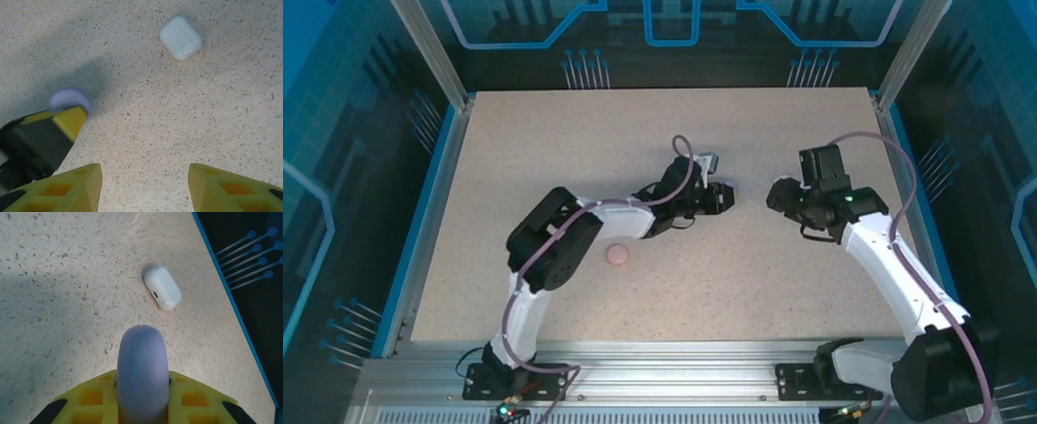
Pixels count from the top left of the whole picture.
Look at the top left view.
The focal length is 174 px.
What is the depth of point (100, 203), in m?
0.274
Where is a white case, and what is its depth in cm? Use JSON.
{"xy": [181, 37], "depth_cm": 22.9}
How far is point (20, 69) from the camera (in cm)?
35.8
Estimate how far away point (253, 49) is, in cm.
21.9
